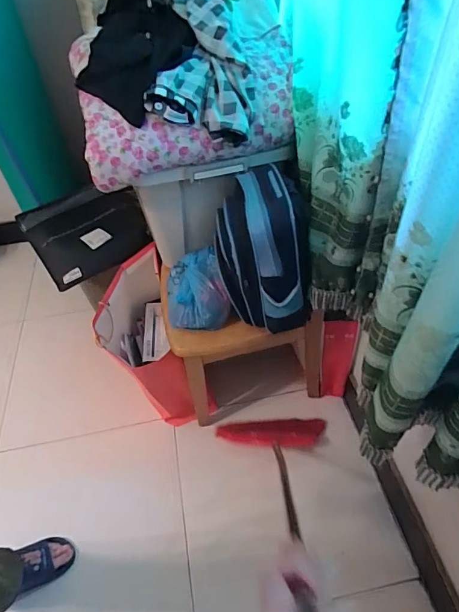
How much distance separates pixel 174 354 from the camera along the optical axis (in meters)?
1.03

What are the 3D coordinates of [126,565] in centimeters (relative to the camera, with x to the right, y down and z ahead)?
(-27.7, 69.7, 107.2)

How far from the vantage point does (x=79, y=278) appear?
1240 millimetres

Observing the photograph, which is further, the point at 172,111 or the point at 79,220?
the point at 79,220

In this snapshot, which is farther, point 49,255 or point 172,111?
point 49,255

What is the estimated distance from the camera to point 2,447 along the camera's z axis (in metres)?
1.32

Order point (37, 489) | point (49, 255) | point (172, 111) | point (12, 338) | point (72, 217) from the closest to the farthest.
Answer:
point (172, 111) → point (37, 489) → point (49, 255) → point (72, 217) → point (12, 338)

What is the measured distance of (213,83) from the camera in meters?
0.85

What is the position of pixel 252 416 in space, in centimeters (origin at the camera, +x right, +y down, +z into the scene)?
(7.8, 37.4, 135.8)

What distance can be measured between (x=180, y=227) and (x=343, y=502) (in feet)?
2.93

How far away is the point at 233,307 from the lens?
1036mm

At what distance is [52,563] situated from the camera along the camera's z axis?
1.06 m

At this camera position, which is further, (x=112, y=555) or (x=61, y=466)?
(x=61, y=466)

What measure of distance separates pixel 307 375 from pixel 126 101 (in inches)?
36.83

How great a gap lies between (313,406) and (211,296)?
608 millimetres

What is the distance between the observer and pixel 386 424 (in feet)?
2.12

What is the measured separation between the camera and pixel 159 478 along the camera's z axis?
1.23 metres

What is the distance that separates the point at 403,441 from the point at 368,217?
577 mm

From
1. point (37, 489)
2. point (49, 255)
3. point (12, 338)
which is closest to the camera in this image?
point (37, 489)

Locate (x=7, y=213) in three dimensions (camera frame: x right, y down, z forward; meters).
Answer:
(-1.040, -0.431, 1.906)

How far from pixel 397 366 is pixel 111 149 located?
0.70 metres

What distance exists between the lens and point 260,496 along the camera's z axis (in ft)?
3.77

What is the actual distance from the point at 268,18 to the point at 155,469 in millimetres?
1300
